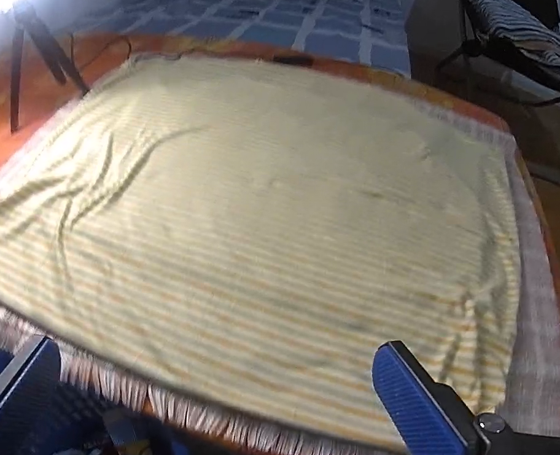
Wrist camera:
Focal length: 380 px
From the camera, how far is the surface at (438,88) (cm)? 140.7
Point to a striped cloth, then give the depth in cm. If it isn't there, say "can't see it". (241,220), 34.4 centimetres
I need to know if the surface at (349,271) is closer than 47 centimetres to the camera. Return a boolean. true
